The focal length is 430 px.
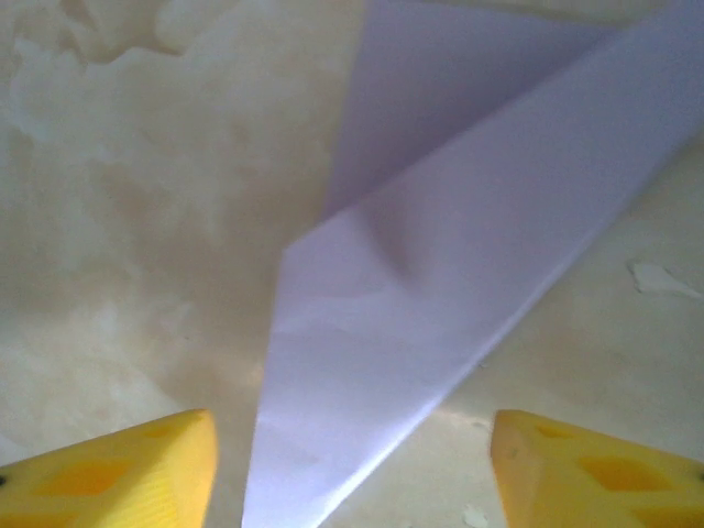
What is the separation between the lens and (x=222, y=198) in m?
0.13

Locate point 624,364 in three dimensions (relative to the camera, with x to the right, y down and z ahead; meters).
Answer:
(0.065, 0.023, 0.102)

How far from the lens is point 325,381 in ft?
0.41

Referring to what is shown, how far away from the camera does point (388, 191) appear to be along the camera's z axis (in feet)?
0.36

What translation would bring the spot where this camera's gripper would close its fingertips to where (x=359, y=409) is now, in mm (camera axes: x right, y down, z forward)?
(1, 5, 29)

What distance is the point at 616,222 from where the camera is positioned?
9.8 cm

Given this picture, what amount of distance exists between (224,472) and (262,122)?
0.366 ft

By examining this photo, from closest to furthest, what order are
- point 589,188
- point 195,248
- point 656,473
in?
point 656,473
point 589,188
point 195,248

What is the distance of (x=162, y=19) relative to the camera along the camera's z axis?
0.402 ft

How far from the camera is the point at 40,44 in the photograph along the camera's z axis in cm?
13.6

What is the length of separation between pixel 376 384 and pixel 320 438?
0.081 feet

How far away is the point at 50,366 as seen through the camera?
0.519 feet

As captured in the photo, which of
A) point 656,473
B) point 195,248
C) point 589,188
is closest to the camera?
point 656,473

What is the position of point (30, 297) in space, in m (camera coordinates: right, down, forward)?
(-0.117, 0.010, 0.156)

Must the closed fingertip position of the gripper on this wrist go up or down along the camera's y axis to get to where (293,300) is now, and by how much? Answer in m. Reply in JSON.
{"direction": "up", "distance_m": 0.026}

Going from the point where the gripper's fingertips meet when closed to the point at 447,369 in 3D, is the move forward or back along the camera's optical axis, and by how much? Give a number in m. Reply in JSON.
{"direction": "forward", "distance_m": 0.021}

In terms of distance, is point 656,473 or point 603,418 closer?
point 656,473

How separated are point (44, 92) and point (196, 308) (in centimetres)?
8.6

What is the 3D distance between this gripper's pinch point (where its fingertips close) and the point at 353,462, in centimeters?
3.7

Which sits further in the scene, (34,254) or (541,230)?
(34,254)

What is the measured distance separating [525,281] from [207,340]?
3.74 inches

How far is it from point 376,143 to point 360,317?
0.05 meters

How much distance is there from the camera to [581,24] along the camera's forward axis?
0.307ft

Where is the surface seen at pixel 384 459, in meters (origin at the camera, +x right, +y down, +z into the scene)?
(0.009, 0.055, 0.124)

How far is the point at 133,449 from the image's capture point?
0.07m

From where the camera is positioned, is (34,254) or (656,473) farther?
(34,254)

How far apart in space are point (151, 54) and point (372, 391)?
0.382ft
